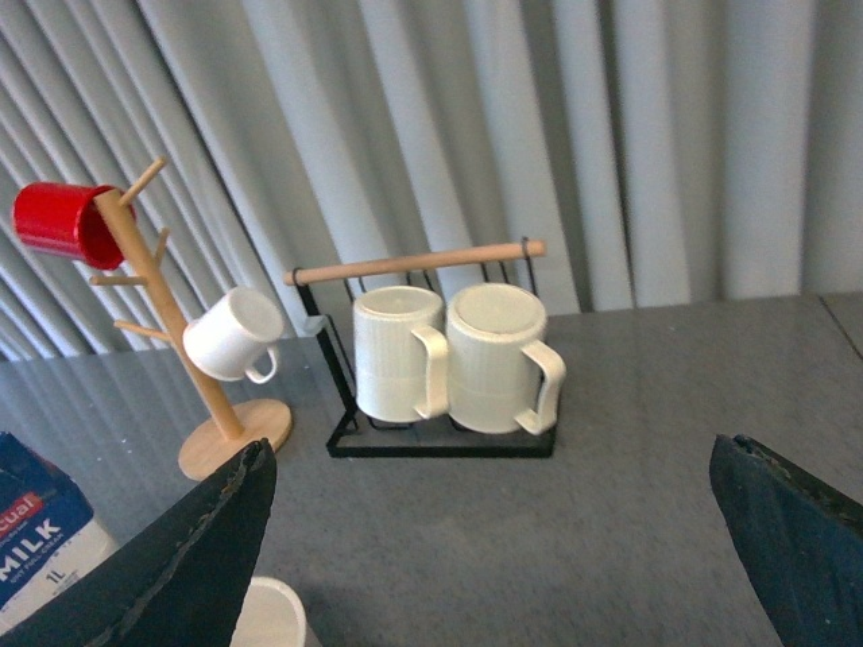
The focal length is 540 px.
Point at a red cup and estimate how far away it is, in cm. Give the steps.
Location: (57, 224)
Edges: (13, 222), (109, 228)
Apparent size = sqrt((109 - 13)^2 + (228 - 222)^2) = 96 px
Physical size: about 8.8 cm
Depth = focal length * physical size / apparent size = 540 * 8.8 / 96 = 49.5 cm
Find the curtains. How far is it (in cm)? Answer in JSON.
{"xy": [607, 134], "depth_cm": 56.5}
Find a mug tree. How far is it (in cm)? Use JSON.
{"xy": [229, 437], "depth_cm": 60.4}
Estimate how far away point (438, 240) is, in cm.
66.6
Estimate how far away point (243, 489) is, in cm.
8.5
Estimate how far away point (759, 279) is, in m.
0.607
